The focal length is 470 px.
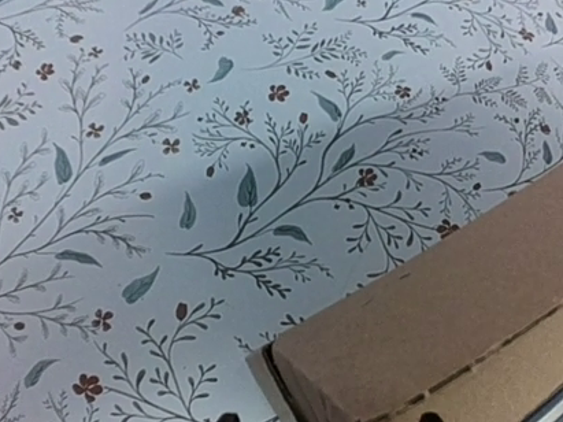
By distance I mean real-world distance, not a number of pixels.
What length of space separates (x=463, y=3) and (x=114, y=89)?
34.6 cm

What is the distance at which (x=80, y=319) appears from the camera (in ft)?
0.95

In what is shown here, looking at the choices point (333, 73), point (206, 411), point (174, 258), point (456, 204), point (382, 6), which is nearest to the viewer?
point (206, 411)

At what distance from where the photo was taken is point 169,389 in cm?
28.1

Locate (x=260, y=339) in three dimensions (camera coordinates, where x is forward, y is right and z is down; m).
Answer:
(0.298, -0.014, 0.083)

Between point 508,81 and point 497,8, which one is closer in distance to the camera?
point 508,81

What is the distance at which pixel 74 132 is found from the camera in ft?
1.09

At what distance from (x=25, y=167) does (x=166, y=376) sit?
185mm

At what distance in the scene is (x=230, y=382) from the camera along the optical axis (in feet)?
0.94

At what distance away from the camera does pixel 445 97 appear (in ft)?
1.23

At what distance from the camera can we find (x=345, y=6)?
15.68 inches

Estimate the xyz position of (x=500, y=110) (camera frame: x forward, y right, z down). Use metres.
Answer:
(0.378, 0.195, -0.090)

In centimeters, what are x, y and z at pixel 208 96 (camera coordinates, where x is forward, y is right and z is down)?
(35.3, -5.7, -8.8)

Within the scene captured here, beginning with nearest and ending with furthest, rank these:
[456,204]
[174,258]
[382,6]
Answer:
1. [174,258]
2. [456,204]
3. [382,6]

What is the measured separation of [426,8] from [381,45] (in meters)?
0.08

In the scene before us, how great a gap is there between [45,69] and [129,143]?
0.11m

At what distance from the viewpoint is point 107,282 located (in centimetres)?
29.9

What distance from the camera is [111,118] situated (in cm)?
33.9

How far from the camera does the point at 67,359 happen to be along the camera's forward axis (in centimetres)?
28.0

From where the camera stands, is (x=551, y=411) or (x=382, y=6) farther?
(x=382, y=6)

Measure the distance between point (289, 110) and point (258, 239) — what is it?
10.6 centimetres

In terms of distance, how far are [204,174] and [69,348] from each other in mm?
154

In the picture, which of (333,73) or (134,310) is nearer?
(134,310)
